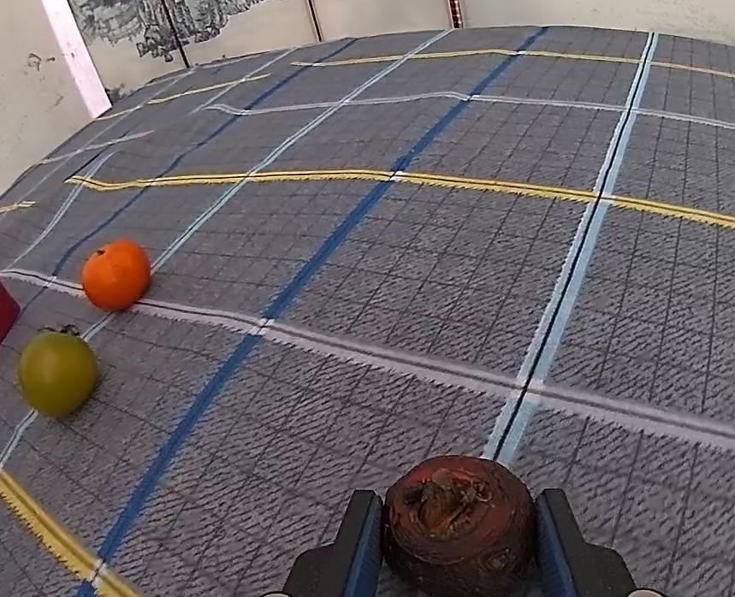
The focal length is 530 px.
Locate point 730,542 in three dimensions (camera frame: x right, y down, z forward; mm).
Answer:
(87, 58, 95)

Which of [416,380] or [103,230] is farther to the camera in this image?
[103,230]

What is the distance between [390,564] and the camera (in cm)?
10.9

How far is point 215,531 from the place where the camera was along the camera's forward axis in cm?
14.1

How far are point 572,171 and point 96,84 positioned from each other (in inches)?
76.33

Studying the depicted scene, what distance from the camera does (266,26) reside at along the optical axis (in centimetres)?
120.8

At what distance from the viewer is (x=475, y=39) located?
447mm

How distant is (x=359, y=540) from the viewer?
0.312ft

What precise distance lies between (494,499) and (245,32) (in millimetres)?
1412

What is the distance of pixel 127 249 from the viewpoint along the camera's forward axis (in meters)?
0.244

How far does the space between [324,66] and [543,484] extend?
1.514ft

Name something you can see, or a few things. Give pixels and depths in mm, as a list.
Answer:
- dark brown fruit (459, 528): 102 mm
- blue-grey checked cloth (673, 304): 157 mm
- green fruit (57, 374): 187 mm

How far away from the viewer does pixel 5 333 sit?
0.284m

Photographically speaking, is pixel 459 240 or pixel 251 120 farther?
pixel 251 120

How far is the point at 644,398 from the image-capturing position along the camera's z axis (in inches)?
5.26

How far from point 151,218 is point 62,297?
0.075 meters

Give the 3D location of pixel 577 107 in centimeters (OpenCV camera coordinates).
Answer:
(12.1, -12.0, 28.9)

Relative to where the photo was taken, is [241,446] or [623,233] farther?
[623,233]
